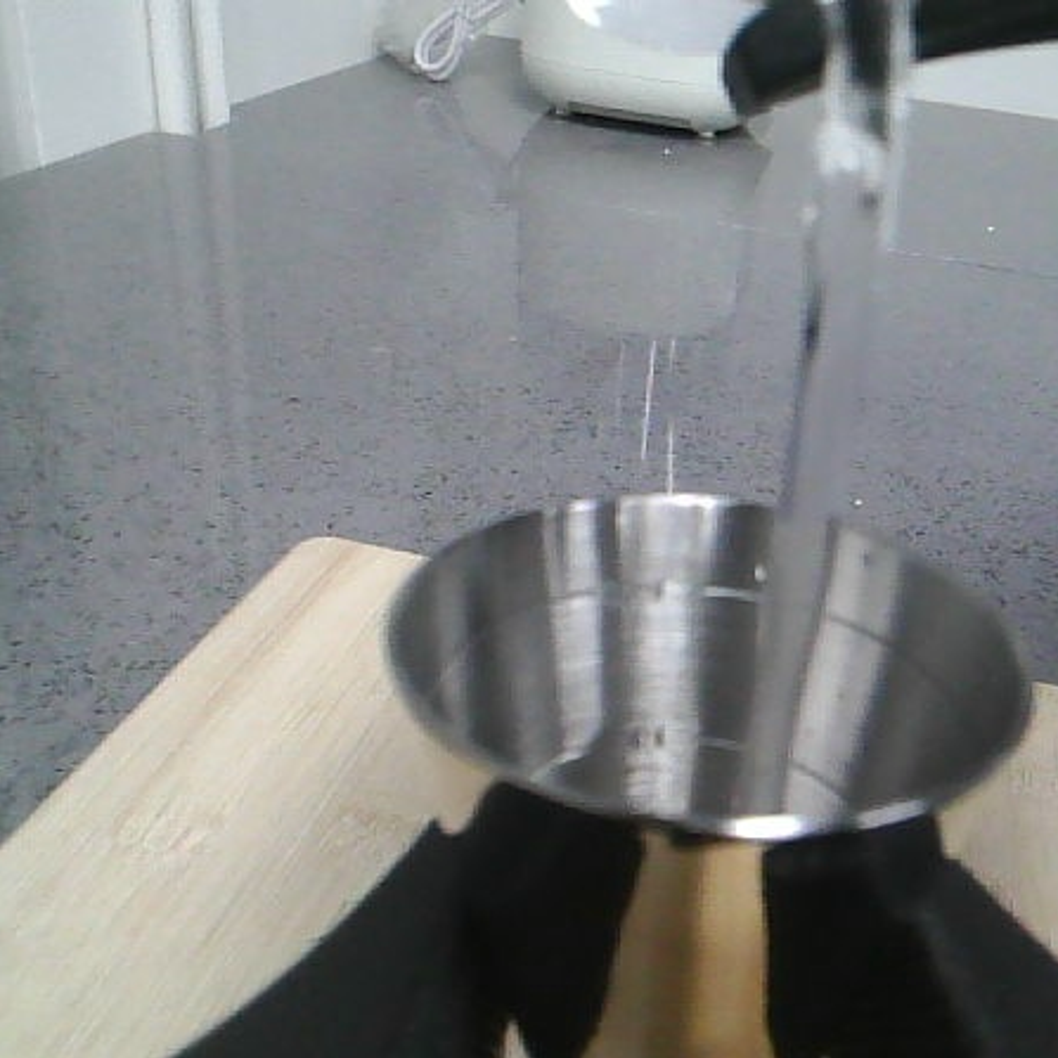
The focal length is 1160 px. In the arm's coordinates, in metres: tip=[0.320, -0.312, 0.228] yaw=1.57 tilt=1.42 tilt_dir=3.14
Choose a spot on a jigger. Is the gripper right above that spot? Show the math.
Jigger: at (713, 673)
Spot straight below the gripper: (676, 852)
Gap right in the picture ≈ 0.002 m
Gap up in the picture ≈ 0.003 m
Picture right, in the arm's axes = (cos(yaw), sin(yaw)) = (cos(1.57), sin(1.57)) = (0.001, 1.000)
Picture up, in the arm's axes = (-sin(yaw), cos(yaw)) = (-1.000, 0.001)
Move = gap right · picture right + gap up · picture up = 0.002 · (0.001, 1.000) + 0.003 · (-1.000, 0.001) = (-0.003, 0.002) m
New position = tip + move = (0.320, -0.312) + (-0.003, 0.002) = (0.317, -0.310) m
Length of the move = √((-0.003)² + 0.002²) = 0.004 m
Lined up (within 0.02 m)? 0.004 < 0.02, so yes
